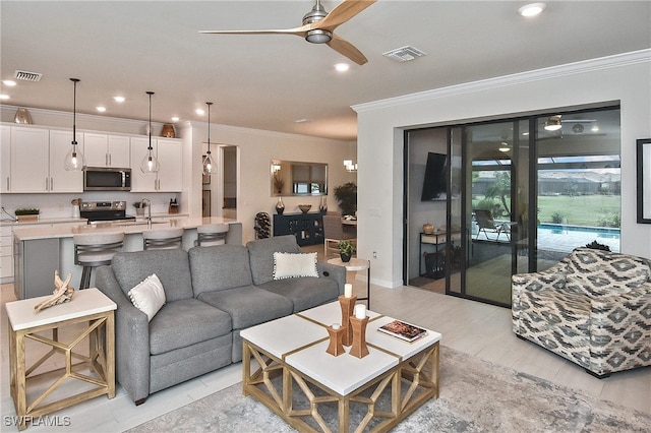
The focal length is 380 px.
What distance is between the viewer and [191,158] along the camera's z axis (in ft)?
23.6

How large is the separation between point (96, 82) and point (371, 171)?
3.72 m

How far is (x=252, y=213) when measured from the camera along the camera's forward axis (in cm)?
818

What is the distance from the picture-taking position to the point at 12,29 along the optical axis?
3.02m

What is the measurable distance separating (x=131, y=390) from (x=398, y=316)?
273 cm

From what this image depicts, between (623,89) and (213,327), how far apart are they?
4181 mm

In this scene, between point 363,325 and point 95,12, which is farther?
point 95,12

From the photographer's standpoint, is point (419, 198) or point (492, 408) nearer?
point (492, 408)

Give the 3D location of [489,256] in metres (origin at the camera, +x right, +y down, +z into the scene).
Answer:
(2.08, 0.51, 4.81)

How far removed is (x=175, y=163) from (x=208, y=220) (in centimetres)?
211

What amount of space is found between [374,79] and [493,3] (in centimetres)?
189

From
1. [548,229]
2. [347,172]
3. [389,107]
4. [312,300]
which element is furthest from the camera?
[347,172]

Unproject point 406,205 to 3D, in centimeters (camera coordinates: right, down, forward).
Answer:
(119, -16, 560)

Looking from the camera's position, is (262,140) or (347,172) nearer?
(262,140)

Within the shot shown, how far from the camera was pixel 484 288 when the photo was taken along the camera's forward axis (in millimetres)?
4879

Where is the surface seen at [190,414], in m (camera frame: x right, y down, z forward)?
(-0.85, 1.25, 2.41)

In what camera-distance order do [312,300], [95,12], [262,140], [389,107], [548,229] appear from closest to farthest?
1. [95,12]
2. [312,300]
3. [548,229]
4. [389,107]
5. [262,140]

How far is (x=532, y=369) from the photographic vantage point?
3.05m

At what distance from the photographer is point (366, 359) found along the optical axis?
2.23 meters

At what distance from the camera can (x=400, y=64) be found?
382 cm

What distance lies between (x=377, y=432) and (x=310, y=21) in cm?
249

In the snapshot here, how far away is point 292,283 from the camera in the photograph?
3.79m

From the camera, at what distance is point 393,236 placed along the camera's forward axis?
17.9 ft
